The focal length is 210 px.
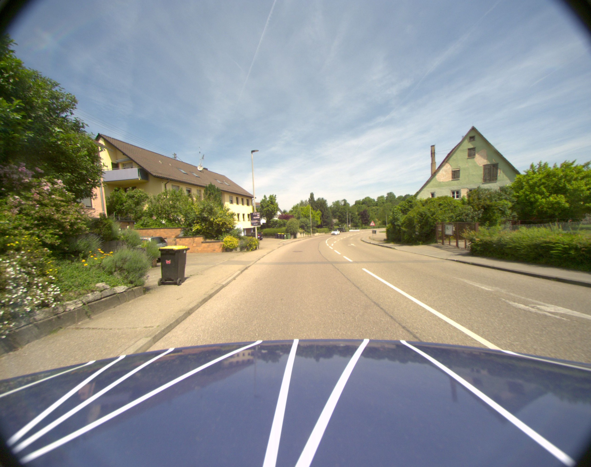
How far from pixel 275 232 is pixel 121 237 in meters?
32.0

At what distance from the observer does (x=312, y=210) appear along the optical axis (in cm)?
5771

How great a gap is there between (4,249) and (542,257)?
568 inches

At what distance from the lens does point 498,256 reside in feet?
30.2

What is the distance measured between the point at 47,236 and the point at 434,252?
54.7ft

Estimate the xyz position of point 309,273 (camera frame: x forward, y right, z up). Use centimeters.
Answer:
(829, 51, -150)

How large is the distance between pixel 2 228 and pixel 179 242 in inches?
637

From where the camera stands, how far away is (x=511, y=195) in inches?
639

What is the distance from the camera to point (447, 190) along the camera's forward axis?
24957 mm

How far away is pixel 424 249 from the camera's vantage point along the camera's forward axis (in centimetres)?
1512

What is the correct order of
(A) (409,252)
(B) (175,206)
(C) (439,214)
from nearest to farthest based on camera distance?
(A) (409,252) → (C) (439,214) → (B) (175,206)

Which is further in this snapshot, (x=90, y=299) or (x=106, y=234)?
(x=106, y=234)

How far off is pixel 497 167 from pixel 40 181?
111 feet

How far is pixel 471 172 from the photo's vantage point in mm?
23785

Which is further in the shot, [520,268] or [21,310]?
[520,268]

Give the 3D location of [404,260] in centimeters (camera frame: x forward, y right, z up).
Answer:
(1136, 592, -132)

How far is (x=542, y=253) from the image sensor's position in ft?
24.2

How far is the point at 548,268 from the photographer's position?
7.11 metres

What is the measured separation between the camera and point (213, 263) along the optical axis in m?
10.8

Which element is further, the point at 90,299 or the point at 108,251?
the point at 108,251

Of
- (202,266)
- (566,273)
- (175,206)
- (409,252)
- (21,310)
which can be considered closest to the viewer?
(21,310)

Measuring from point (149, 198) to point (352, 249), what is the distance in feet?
62.7

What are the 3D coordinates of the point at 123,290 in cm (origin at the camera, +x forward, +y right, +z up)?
(452, -378, -119)
